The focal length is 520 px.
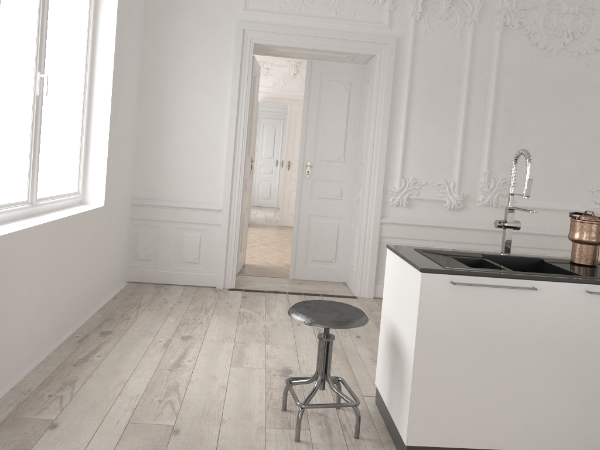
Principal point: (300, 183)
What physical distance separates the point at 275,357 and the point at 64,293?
4.77 ft

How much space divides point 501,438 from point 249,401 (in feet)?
4.14

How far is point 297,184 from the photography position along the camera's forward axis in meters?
5.68

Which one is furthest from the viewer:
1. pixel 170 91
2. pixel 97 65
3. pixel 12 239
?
pixel 170 91

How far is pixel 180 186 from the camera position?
5044 mm

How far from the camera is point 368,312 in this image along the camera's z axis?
15.4 ft

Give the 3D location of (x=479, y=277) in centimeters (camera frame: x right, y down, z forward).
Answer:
(78, 41, 225)

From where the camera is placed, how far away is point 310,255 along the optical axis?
18.8 ft

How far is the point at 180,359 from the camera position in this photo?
3.26 meters

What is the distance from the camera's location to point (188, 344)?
3.53 meters

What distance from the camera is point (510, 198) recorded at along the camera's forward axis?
2818 millimetres

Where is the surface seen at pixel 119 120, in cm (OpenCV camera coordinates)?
(-152, -53, 438)

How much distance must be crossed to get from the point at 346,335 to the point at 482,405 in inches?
69.9

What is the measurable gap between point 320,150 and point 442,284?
357 cm

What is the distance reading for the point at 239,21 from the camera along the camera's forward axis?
5.01 metres

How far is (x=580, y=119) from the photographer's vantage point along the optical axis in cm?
528

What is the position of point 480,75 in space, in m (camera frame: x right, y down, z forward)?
(1.81, -1.09, 5.19)

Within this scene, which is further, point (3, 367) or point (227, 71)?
point (227, 71)

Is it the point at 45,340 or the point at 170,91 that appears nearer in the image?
the point at 45,340

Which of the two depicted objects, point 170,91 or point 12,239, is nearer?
point 12,239

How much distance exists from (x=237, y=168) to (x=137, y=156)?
958mm

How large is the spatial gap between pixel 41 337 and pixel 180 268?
2003mm

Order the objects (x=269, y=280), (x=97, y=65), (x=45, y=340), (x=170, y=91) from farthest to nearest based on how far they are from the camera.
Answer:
(x=269, y=280), (x=170, y=91), (x=97, y=65), (x=45, y=340)
